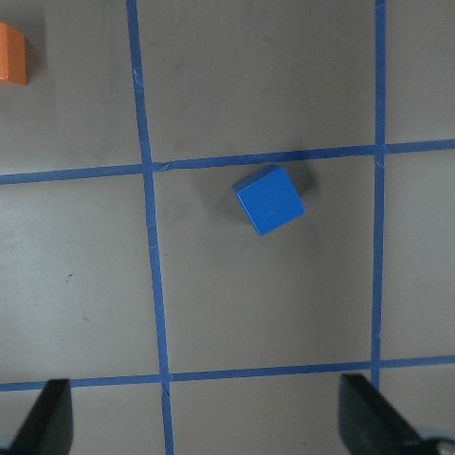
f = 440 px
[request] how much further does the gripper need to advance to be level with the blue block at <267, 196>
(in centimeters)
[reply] Close to 25.9 cm.
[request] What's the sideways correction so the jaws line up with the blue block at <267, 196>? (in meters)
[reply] It's 0.079 m right.
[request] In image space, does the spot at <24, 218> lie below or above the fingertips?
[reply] The spot at <24, 218> appears above the fingertips in the camera image.
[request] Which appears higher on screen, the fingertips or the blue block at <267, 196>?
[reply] In the image, the blue block at <267, 196> appears higher than the fingertips.
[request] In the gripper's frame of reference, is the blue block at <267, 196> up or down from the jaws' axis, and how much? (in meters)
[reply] You'd move 0.058 m up.
